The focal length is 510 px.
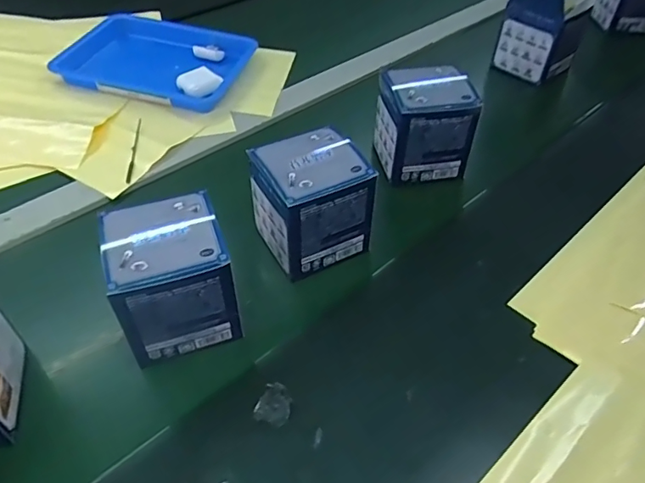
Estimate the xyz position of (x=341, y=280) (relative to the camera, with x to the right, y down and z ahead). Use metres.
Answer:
(0.018, 0.036, 0.468)

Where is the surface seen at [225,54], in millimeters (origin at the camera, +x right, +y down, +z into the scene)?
(-130, -251, 682)

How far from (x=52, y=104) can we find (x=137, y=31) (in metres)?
0.17

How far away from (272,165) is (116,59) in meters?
0.37

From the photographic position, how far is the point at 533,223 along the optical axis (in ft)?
2.78

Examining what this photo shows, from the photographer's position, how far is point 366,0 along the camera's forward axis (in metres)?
0.77

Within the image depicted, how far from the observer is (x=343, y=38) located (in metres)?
0.73

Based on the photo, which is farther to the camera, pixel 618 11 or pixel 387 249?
pixel 618 11

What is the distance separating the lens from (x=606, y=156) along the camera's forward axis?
65.9cm

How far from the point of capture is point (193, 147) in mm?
566

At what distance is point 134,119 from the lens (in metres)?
0.58

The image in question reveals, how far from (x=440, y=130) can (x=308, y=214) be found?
0.17 m

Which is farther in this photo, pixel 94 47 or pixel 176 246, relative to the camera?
pixel 94 47

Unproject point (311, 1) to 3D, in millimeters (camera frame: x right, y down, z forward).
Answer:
(-17, -390, 824)

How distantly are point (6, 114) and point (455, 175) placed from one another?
0.51 metres

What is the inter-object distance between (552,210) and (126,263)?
26.83 inches

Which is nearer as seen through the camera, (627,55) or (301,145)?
(301,145)

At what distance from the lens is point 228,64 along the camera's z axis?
2.184 ft

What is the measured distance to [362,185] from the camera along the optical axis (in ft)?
1.34

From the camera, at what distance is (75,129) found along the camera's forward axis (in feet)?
1.83

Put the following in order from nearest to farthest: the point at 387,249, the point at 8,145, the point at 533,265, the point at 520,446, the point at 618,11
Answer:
1. the point at 520,446
2. the point at 387,249
3. the point at 8,145
4. the point at 618,11
5. the point at 533,265

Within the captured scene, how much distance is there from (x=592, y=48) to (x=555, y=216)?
0.830 feet

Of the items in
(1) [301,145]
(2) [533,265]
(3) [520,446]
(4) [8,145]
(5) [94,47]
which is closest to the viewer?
(3) [520,446]
